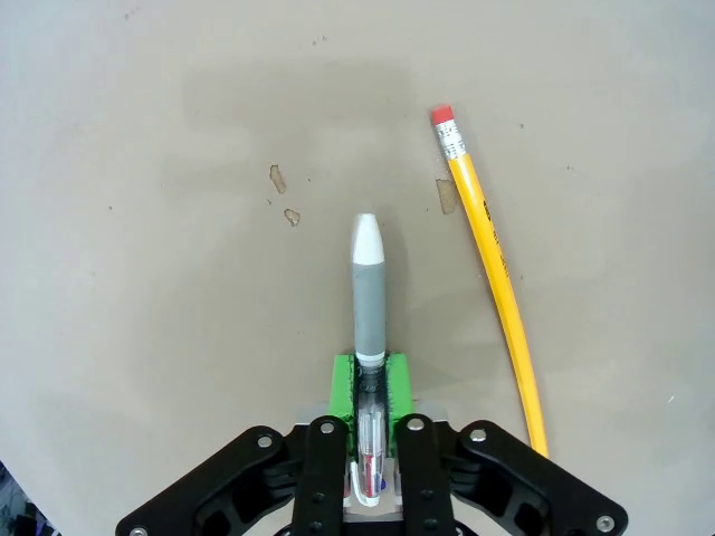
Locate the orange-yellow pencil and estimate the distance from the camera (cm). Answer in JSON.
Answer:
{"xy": [492, 260], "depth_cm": 13.5}

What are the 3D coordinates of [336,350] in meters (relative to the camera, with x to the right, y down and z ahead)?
(-0.008, 0.030, 0.154)

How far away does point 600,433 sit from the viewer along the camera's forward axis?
0.165 meters

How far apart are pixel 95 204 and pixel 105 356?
72mm

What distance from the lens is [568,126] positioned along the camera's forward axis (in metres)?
0.122

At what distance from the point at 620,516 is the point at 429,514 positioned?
0.043 m

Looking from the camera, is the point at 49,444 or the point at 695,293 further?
the point at 49,444

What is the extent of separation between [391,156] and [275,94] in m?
0.044

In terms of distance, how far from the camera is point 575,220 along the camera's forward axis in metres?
0.133

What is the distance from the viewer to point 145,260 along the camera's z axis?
0.145m

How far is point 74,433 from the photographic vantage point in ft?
0.605

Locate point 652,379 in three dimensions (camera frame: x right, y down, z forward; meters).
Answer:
(0.144, 0.051, 0.155)

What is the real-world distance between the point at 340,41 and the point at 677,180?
14.1 centimetres

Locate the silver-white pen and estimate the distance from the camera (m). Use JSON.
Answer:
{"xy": [369, 293], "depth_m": 0.131}

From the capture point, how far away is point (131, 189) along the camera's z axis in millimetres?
136

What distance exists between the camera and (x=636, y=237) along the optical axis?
0.438ft

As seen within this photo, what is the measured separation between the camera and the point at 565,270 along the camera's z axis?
14.0 centimetres

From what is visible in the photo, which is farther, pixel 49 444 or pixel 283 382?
pixel 49 444

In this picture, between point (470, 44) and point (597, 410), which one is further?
point (597, 410)
